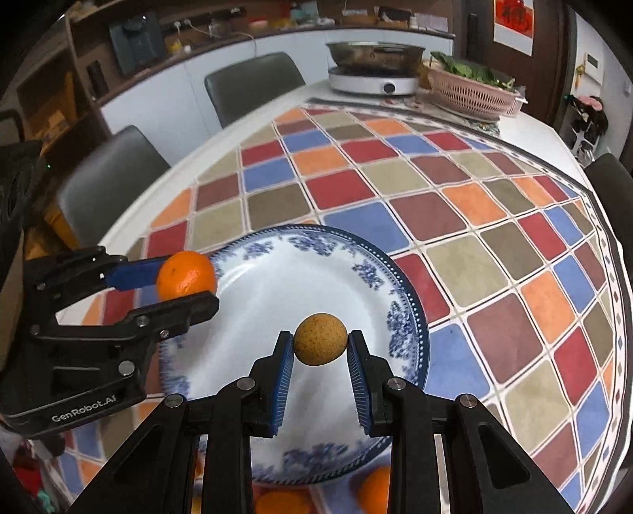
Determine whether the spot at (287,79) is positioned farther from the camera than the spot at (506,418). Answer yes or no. Yes.
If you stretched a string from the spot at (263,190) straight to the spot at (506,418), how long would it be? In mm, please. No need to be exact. 354 mm.
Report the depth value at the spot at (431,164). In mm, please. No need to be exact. 296 mm.
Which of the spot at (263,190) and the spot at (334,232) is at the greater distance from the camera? The spot at (263,190).
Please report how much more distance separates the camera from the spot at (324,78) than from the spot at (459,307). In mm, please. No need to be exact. 1140 mm.
